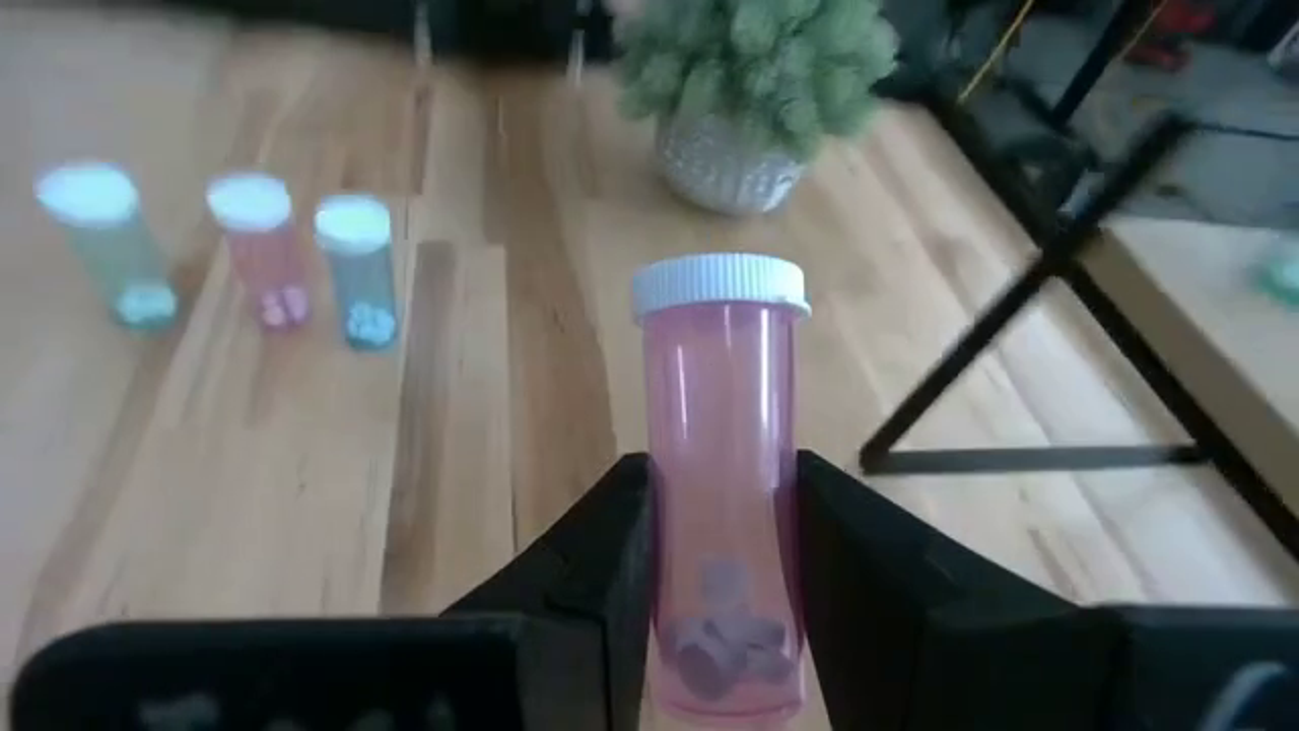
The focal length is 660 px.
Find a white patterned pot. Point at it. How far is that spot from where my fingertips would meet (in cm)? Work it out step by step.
Where the fingertips would meet: at (727, 478), depth ~ 10.9 cm
White patterned pot: at (737, 179), depth ~ 37.2 cm
Forward = object depth - fingertip depth = 37.2 - 10.9 = 26.3 cm
Right of the fingertips ~ 3.1 cm
Down from the fingertips ~ -12.4 cm
Total distance = sqrt(forward**2 + right**2 + down**2) = sqrt(26.3**2 + 3.1**2 + (-12.4)**2) = 29.2 cm
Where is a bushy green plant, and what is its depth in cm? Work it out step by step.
Pixel: (774, 63)
Opposite edges: (622, 80), (875, 80)
Apparent size = 875 - 622 = 253 px
True size ~ 13.4 cm
Depth = focal length * true size / apparent size = 660 * 13.4 / 253 = 35.0 cm
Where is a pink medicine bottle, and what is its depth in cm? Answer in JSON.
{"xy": [719, 301], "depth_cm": 9.5}
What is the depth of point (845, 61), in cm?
33.2
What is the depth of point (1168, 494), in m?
0.327
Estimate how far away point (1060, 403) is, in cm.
35.6
